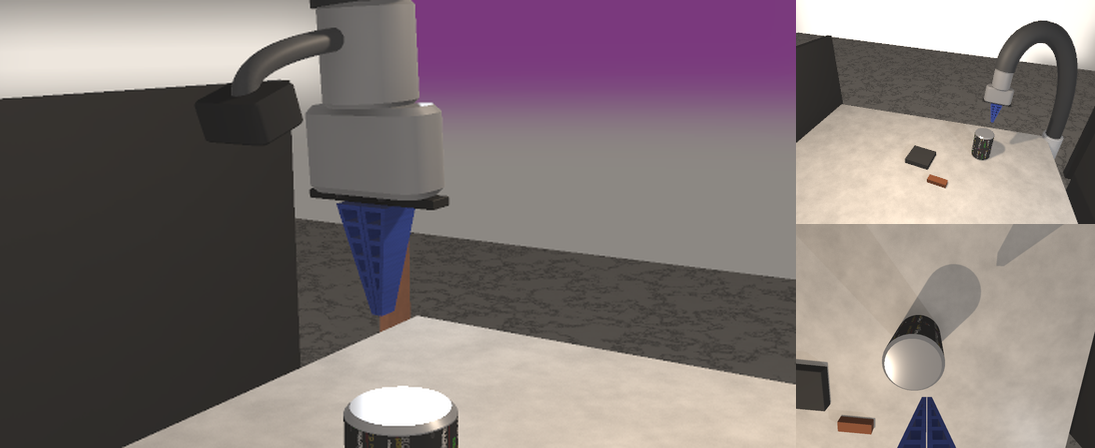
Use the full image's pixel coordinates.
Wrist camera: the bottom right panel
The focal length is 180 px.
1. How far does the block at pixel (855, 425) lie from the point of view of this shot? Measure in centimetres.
Roughly 34 cm
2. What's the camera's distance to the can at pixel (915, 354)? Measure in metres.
Roughly 0.20 m
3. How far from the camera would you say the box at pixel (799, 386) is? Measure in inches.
Roughly 12 in
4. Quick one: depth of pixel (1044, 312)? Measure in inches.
Roughly 12 in
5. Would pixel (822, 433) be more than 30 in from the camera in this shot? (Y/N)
N
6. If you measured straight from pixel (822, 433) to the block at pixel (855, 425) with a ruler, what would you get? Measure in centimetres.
Roughly 9 cm
